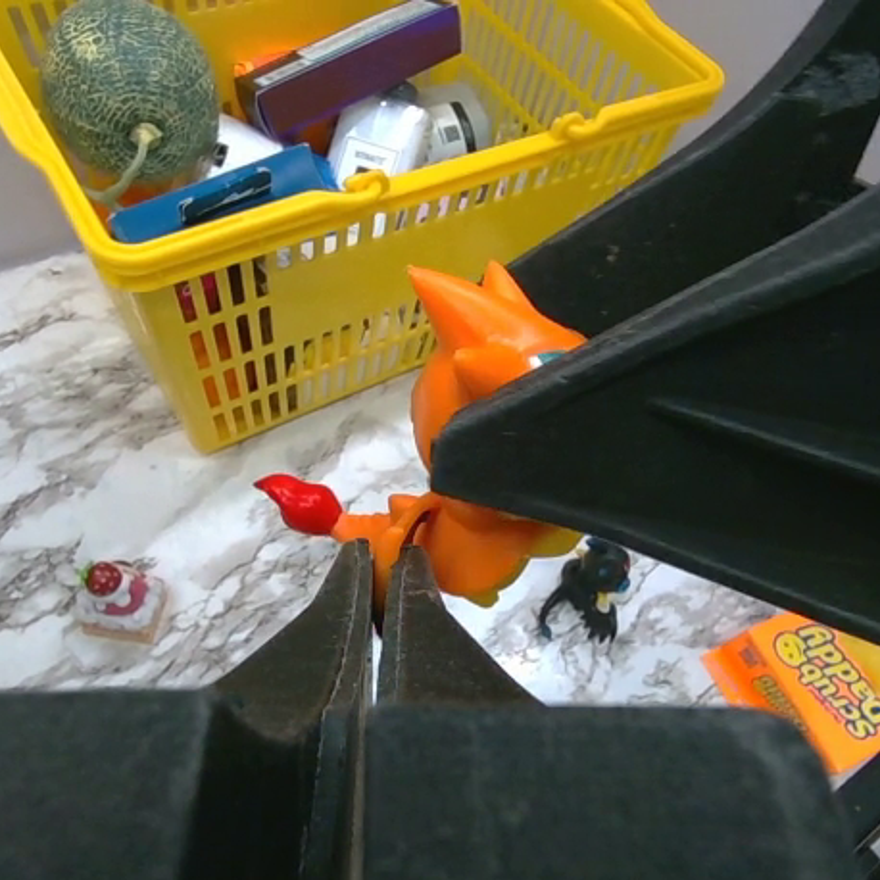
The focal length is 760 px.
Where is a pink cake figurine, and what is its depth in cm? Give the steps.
Position in the image: (122, 600)
Opposite edges: (78, 595), (164, 606)
Apparent size = sqrt((164 - 78)**2 + (606 - 595)**2) = 87 px
Physical size ~ 5.3 cm
Depth = focal length * physical size / apparent size = 760 * 5.3 / 87 = 46.3 cm
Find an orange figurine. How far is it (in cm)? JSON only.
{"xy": [494, 337], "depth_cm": 13.2}
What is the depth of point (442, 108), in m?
0.689
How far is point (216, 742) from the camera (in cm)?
4.0
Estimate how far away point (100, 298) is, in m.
0.661
